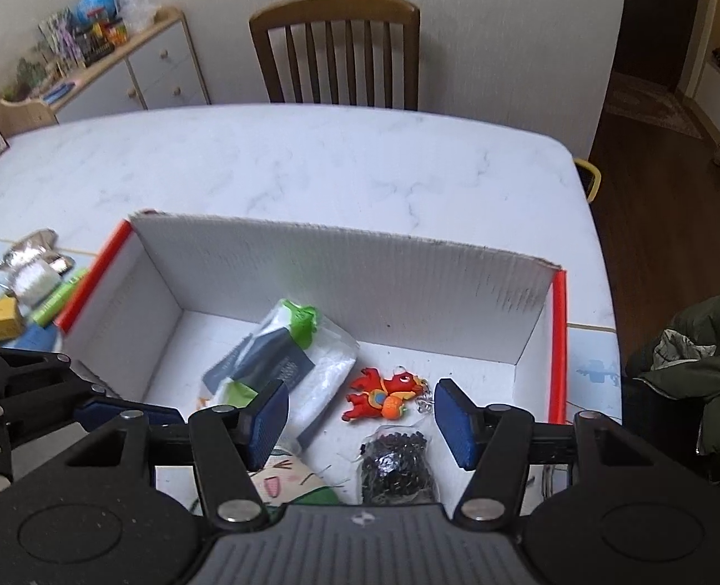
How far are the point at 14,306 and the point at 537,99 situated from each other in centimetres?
127.9

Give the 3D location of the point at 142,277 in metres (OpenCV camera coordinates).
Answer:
(-0.159, -0.011, 0.276)

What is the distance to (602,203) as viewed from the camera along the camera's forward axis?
1421 millimetres

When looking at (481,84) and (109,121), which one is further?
(481,84)

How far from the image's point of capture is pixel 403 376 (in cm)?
27.3

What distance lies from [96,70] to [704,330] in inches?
54.74

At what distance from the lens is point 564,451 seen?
8.2cm

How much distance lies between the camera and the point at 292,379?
25.7cm

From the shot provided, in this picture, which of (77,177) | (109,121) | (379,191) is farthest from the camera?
(109,121)

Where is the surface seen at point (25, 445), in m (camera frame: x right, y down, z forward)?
(-0.125, 0.058, 0.110)

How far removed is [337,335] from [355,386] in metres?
0.039

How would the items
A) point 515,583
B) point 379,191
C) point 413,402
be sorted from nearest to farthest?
point 515,583, point 413,402, point 379,191

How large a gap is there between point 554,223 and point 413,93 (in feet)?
2.563

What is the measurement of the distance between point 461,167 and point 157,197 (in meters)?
0.346

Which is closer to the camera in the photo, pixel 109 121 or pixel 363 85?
pixel 109 121

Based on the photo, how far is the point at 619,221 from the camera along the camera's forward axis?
1.354m

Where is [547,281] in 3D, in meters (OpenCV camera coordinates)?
(0.099, -0.006, 0.206)

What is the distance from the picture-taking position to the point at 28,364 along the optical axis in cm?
14.1

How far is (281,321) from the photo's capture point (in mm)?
260

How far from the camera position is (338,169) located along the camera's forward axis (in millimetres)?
433

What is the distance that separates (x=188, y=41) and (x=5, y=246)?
38.47 inches

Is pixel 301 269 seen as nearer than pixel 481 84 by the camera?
Yes

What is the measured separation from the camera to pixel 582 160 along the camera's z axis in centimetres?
110.2
